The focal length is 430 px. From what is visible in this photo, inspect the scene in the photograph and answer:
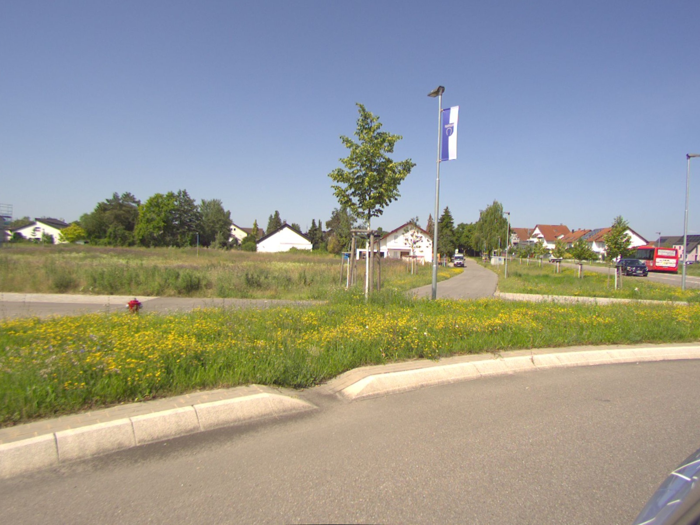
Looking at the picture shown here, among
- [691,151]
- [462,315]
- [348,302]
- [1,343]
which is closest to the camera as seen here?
[1,343]

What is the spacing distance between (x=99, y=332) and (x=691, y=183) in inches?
1018

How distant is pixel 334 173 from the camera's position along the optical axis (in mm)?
10001

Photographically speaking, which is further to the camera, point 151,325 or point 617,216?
point 617,216

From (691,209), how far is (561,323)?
62.5 feet

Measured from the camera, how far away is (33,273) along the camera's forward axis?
2011 cm

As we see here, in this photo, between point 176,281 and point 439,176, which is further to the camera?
point 176,281

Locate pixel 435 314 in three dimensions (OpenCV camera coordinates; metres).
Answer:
(1.63, 0.95, 8.31)

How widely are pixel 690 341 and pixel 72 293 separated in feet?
64.2

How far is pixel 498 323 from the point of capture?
7.00m

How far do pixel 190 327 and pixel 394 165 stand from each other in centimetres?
561

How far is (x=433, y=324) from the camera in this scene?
6986 mm

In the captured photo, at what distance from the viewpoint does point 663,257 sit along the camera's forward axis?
5271 centimetres

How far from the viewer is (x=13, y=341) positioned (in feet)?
15.5

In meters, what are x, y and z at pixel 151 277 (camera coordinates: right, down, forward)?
(-9.25, 0.65, 19.91)

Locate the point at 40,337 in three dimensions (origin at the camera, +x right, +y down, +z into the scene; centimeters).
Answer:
(-362, 84, 496)

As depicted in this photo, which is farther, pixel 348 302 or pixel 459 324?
pixel 348 302

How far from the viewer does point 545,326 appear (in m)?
7.37

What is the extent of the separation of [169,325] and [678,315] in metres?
9.37

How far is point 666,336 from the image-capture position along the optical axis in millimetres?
7642

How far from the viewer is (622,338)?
7311 millimetres

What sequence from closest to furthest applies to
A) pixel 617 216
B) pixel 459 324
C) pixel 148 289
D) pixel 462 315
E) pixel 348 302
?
pixel 459 324
pixel 462 315
pixel 348 302
pixel 148 289
pixel 617 216

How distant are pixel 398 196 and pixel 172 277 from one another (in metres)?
14.3
